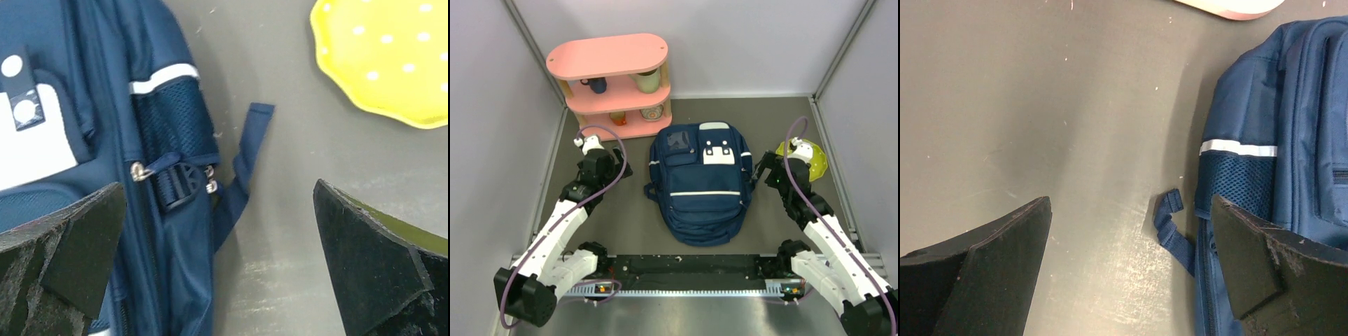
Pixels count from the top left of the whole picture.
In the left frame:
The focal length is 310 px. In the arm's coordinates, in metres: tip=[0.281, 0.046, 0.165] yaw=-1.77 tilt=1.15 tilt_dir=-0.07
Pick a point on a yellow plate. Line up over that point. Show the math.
Yellow plate: at (404, 31)
Where the gripper would land: (266, 209)
Offset right in the picture ≈ 0.132 m
Offset up in the picture ≈ 0.154 m
Picture right, in the arm's axes = (cos(yaw), sin(yaw)) = (cos(-1.77), sin(-1.77)) = (-0.198, -0.980)
Picture up, in the arm's axes = (-sin(yaw), cos(yaw)) = (0.980, -0.198)
Move = offset right * picture right + offset up * picture up = 0.132 * (-0.198, -0.980) + 0.154 * (0.980, -0.198) = (0.125, -0.160) m
New position = tip + move = (0.281, 0.046) + (0.125, -0.160) = (0.406, -0.114) m
Distance to move = sqrt(0.125^2 + (-0.160)^2) = 0.203 m
Lined up already (within 0.02 m)? 0.203 >= 0.02, so no
